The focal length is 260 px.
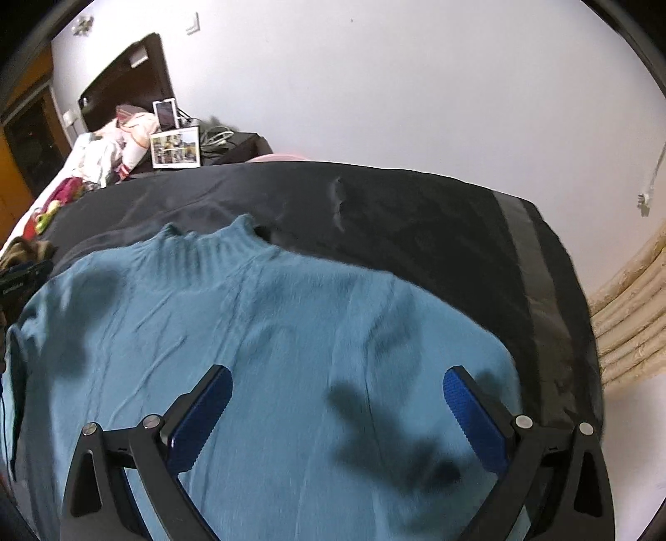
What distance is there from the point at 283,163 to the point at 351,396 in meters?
0.30

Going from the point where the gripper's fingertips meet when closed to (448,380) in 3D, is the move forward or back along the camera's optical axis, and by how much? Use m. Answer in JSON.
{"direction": "back", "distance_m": 0.024}

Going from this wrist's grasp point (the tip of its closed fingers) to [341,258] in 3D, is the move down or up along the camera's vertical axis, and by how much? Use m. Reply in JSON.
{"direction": "up", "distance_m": 0.065}

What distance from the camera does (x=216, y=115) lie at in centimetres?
75.7

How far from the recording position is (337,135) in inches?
27.20

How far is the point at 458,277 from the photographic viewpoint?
21.5cm

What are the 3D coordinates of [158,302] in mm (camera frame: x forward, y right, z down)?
(197, -167, 11)

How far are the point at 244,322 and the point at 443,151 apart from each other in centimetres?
68.0

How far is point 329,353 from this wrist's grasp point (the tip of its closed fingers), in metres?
0.05

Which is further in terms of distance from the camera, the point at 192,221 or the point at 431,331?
the point at 192,221

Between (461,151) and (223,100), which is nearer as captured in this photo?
(461,151)

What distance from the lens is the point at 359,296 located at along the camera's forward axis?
19.8cm

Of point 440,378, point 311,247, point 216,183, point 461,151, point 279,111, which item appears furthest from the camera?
point 279,111

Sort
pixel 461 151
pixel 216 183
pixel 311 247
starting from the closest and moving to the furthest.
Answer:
pixel 311 247, pixel 216 183, pixel 461 151

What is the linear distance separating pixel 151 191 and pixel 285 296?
339 mm

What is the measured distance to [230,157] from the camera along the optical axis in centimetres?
74.9

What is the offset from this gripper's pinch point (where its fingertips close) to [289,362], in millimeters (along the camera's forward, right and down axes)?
(44, -34, 14)

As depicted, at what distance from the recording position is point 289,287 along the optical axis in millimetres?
198

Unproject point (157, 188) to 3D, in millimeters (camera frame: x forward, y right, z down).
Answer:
(320, -294, -166)

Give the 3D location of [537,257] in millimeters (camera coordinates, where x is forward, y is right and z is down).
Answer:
(227, 228, -37)

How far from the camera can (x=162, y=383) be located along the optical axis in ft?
0.52

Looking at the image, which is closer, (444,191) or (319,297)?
(319,297)

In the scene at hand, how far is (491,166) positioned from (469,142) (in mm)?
92

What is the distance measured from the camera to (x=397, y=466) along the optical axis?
13.5cm

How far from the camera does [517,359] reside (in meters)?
0.17

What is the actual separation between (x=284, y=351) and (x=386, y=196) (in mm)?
202

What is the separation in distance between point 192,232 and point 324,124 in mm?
623
